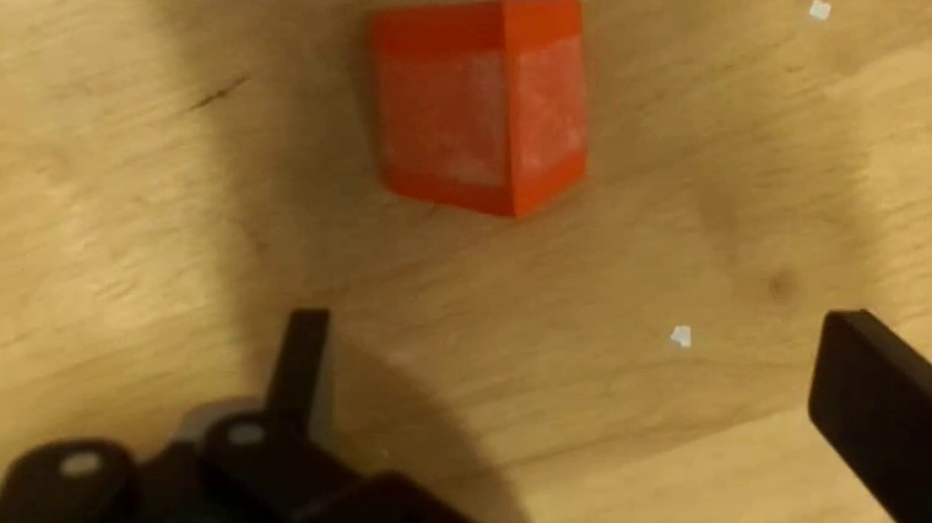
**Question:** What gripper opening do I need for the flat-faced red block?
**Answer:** 1.7 in

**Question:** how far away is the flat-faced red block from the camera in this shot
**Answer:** 6.6 in

